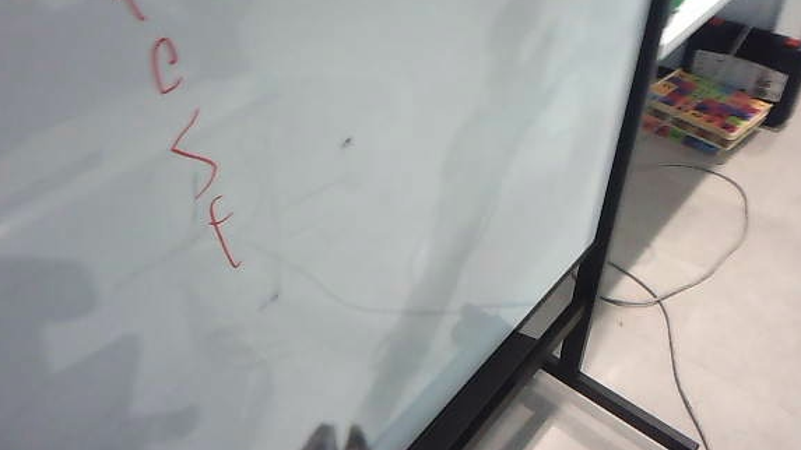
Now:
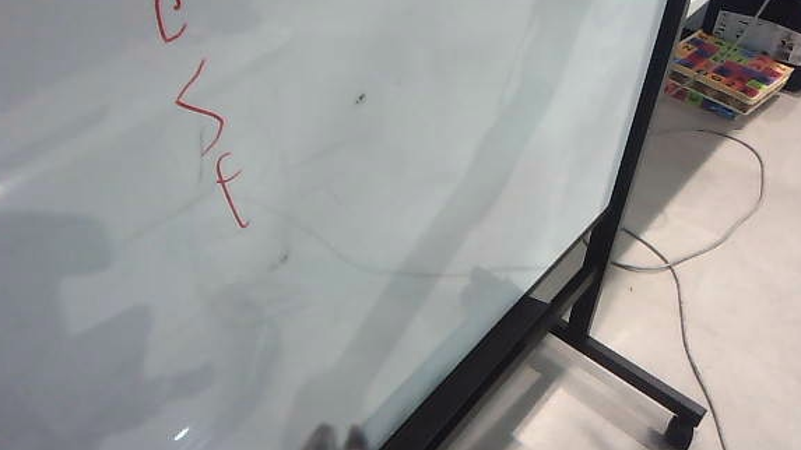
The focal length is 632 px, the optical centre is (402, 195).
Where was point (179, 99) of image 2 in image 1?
[174, 147]
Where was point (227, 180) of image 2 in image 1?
[219, 222]
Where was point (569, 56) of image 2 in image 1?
[548, 97]
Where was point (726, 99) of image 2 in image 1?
[707, 135]
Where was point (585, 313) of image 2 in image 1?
[575, 348]
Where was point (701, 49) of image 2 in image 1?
[680, 87]
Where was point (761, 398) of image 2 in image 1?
[753, 432]
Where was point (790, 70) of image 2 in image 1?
[768, 106]
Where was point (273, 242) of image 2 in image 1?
[262, 282]
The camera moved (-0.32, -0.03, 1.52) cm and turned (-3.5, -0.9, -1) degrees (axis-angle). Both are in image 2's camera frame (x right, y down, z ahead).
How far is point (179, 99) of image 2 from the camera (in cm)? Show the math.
In image 1: (174, 147)
Lens distortion: small
Without the rotation = (174, 147) rotated by (3.5, 0.9, 1) degrees = (185, 104)
Parallax in x = 185 − 179 = 6 px, too small to triangulate
Depth ≈ 30.3 cm
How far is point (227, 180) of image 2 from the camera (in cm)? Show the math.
In image 1: (219, 222)
Lens distortion: small
Without the rotation = (219, 222) rotated by (3.5, 0.9, 1) degrees = (230, 180)
Parallax in x = 230 − 227 = 3 px, too small to triangulate
Depth ≈ 35.0 cm
